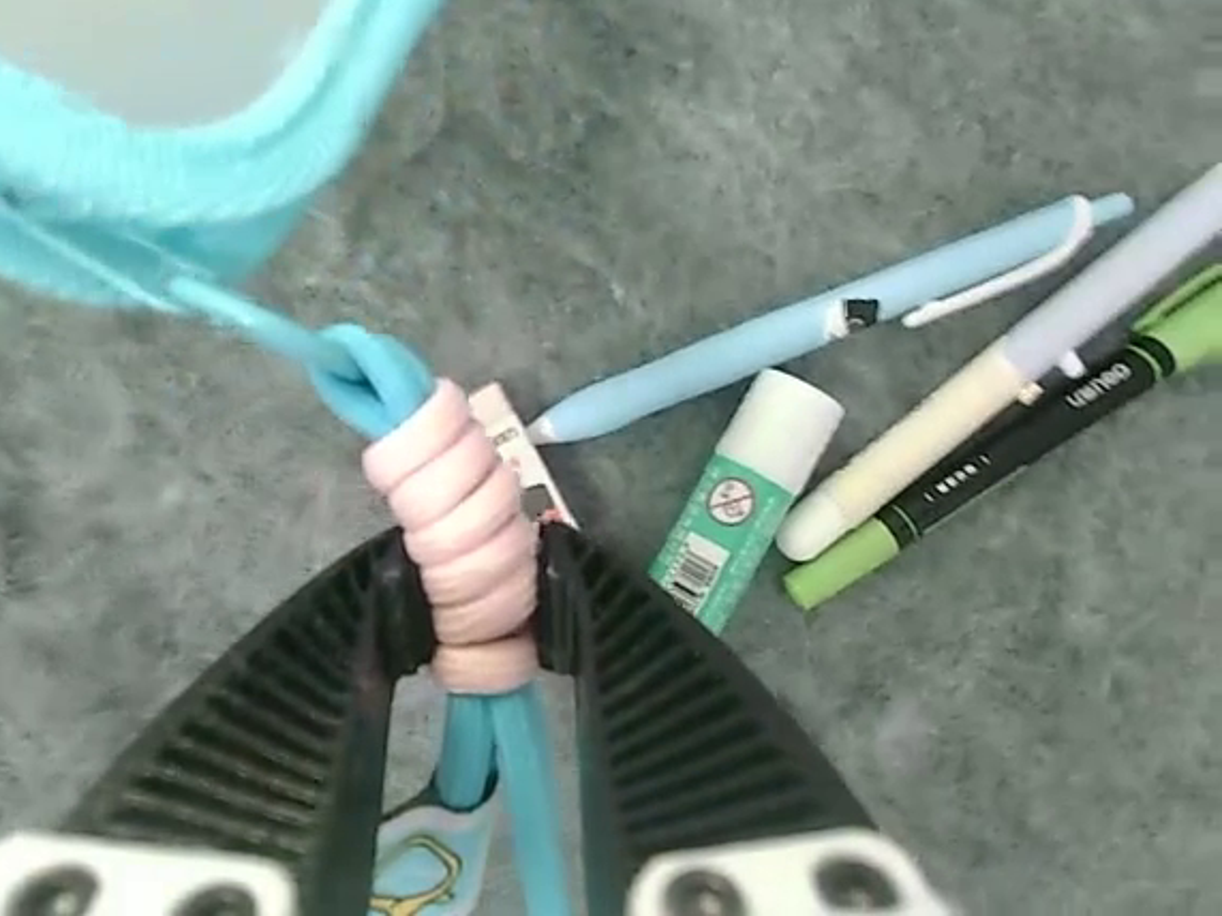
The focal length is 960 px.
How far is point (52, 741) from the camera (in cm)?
20.8
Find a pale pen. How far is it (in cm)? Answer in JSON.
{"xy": [1009, 392], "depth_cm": 22.7}
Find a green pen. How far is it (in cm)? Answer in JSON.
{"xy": [1011, 444], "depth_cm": 22.7}
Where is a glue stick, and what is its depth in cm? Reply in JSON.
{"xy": [741, 510], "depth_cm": 20.8}
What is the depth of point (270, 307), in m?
0.221
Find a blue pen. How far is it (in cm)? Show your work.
Location: (816, 328)
Edges: (531, 439), (1132, 208)
Size in pixels = sqrt((1132 - 531)^2 + (439 - 208)^2) = 644 px
True size: about 15.6 cm
Depth = focal length * true size / size in pixels = 960 * 15.6 / 644 = 23.3 cm
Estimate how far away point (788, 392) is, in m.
0.212
